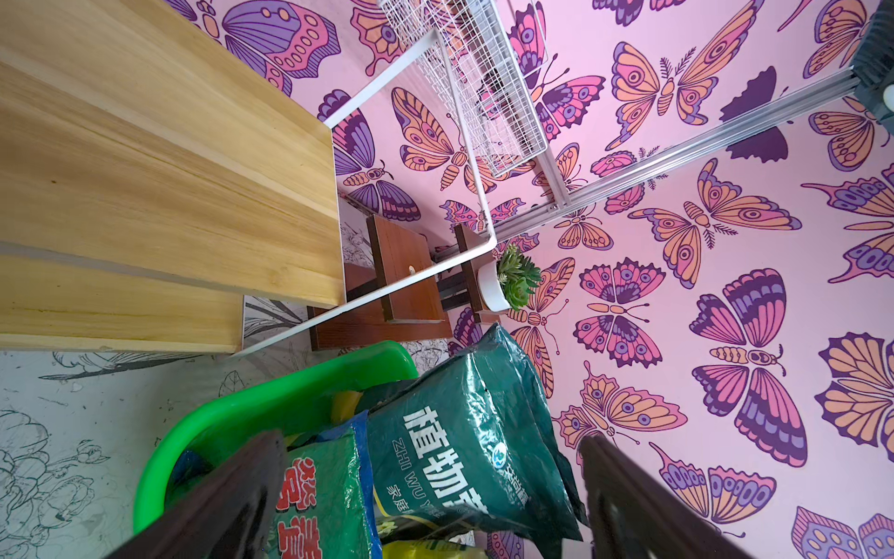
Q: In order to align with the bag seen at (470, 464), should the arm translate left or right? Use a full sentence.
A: From the hand's current position, the bag seen at (470, 464) is to the right.
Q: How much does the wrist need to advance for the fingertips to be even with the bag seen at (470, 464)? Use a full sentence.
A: Moving straight along its axis, the tool tip reaches the level of the bag seen at (470, 464) after 9.8 centimeters.
